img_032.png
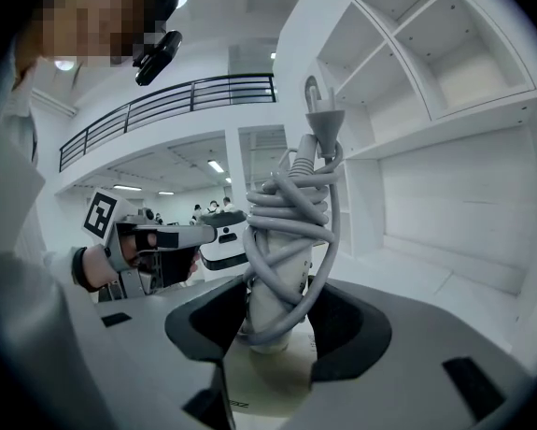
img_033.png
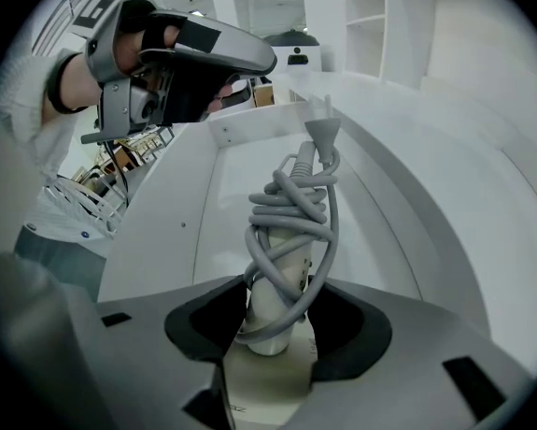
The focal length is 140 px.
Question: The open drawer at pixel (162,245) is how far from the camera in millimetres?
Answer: 133 millimeters

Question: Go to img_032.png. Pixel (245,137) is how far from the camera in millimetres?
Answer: 2442 millimeters

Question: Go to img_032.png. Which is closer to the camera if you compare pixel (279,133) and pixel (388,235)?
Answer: pixel (388,235)

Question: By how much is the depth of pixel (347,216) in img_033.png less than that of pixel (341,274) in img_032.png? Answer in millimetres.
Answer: 340 millimeters

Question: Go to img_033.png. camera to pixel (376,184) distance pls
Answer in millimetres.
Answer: 178 millimeters

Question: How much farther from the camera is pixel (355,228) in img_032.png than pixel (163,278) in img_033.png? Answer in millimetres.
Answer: 469 millimeters

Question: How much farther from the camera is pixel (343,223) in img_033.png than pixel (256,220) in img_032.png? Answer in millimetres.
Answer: 102 millimeters

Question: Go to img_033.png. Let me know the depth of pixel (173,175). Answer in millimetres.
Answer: 167 millimeters

